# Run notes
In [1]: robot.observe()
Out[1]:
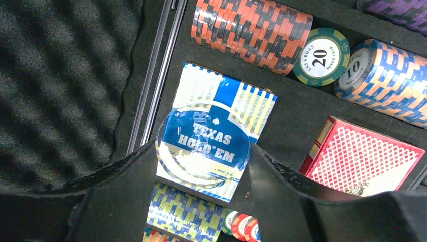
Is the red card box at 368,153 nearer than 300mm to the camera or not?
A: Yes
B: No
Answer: A
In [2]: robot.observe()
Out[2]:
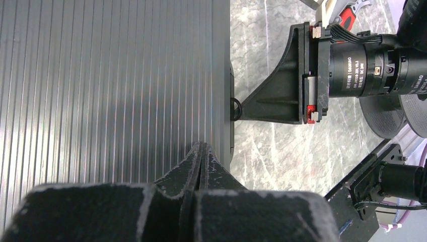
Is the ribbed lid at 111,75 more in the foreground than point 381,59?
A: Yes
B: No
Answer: A
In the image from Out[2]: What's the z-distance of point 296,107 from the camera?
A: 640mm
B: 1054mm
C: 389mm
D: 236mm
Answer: D
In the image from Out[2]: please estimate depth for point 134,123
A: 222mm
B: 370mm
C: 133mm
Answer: C
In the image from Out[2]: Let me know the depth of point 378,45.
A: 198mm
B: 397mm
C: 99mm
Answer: A
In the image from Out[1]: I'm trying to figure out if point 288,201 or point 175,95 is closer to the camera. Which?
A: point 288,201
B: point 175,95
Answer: A
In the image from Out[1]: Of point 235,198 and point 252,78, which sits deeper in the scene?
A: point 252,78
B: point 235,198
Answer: B
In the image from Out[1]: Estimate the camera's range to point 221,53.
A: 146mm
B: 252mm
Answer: A
